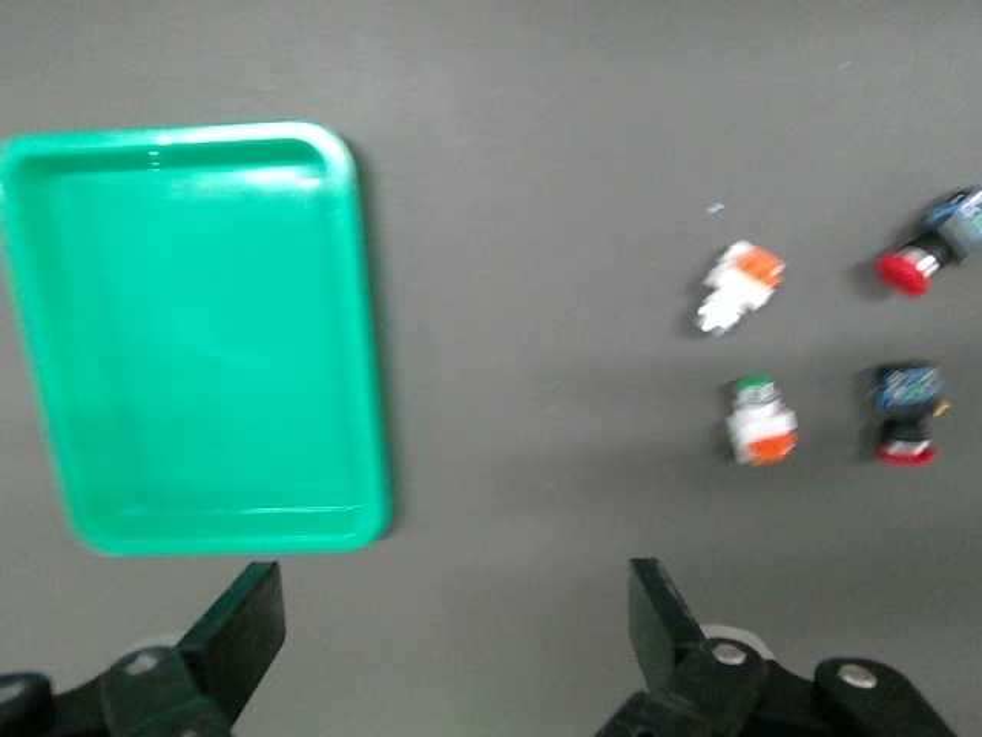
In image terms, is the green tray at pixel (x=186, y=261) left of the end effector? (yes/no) Yes.
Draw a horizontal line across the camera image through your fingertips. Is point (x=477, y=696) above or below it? In the camera image, point (x=477, y=696) is below the fingertips.
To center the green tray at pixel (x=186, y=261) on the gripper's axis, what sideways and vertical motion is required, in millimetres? Go 233 mm left and 124 mm up.
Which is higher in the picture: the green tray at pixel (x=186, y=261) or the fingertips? The green tray at pixel (x=186, y=261) is higher in the picture.
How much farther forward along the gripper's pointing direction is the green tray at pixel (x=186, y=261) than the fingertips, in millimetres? About 312 mm along the axis.
